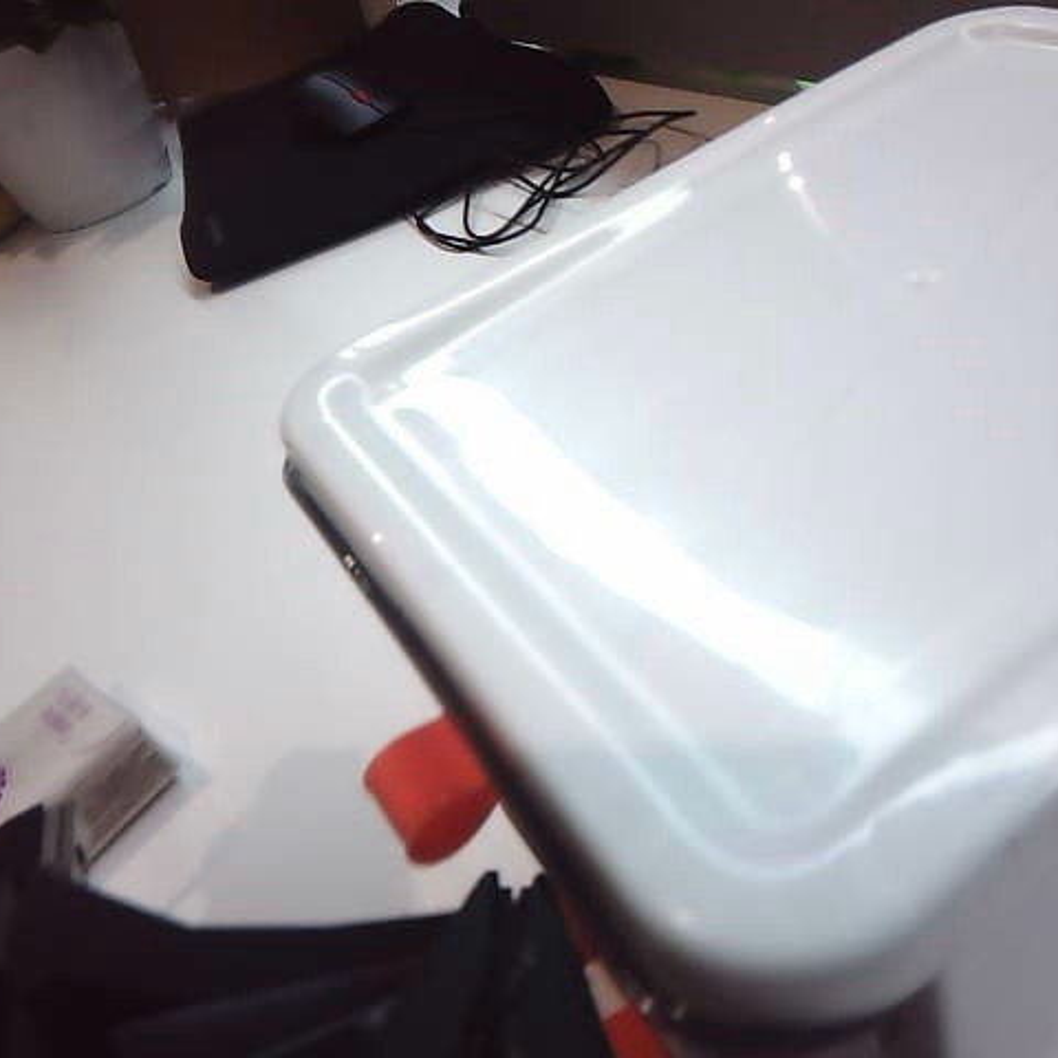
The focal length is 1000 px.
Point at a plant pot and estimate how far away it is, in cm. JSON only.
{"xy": [58, 120], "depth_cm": 74.6}
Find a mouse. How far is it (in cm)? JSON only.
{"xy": [342, 104], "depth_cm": 71.6}
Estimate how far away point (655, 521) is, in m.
0.120
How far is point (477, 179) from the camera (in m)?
0.643
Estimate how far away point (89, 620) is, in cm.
41.5
